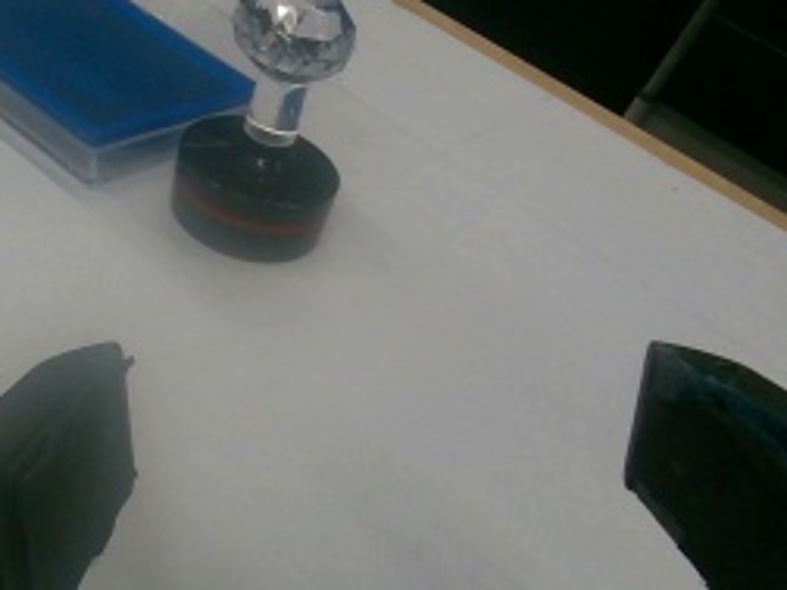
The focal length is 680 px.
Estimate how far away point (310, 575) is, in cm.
15.0
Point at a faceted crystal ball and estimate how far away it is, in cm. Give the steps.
Pixel: (292, 23)
Opposite edges: (235, 35), (354, 35)
Span in pixels = 354 − 235 = 119 px
True span ≈ 3.3 cm
Depth = focal length × true span / span in pixels = 680 × 3.3 / 119 = 18.9 cm
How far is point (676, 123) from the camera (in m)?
1.532
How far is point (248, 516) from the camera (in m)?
0.155
